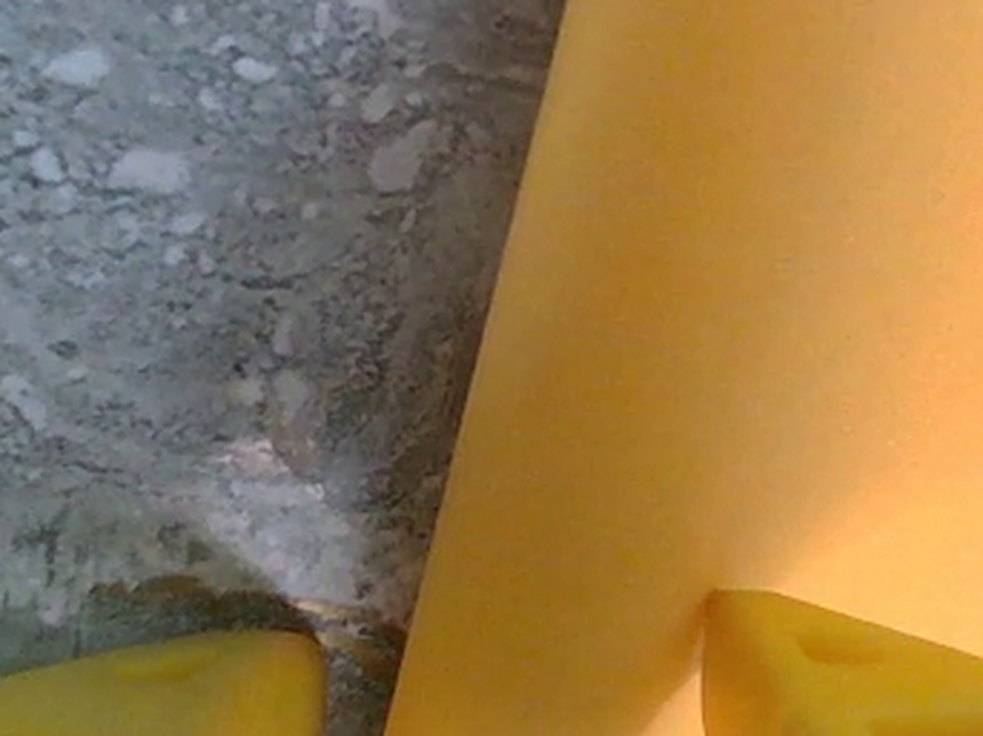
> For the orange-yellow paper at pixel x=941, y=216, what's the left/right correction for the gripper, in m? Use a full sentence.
Lining my fingers up with the orange-yellow paper at pixel x=941, y=216 takes a sideways move of 0.035m right.
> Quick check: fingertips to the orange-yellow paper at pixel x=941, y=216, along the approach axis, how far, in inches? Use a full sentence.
The forward distance from the fingertips along the tool axis to the orange-yellow paper at pixel x=941, y=216 is 0.4in.
